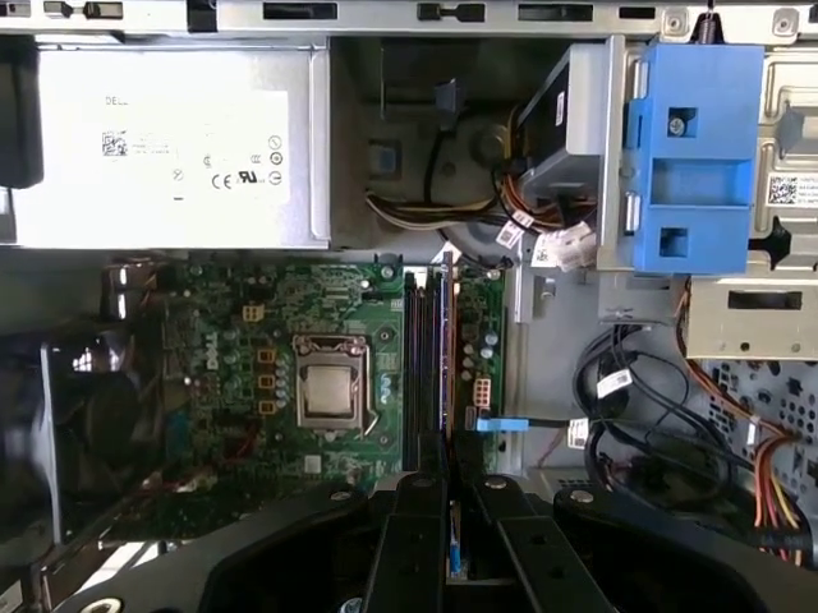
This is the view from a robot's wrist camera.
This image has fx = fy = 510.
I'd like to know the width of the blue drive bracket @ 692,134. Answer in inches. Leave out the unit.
1.7
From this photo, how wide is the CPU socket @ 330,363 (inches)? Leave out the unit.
1.9
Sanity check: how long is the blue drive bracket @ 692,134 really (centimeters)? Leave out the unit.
8.1
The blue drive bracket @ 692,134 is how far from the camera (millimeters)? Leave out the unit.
183
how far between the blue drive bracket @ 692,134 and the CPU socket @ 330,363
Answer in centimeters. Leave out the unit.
24.9
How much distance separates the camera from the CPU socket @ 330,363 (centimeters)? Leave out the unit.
34.8
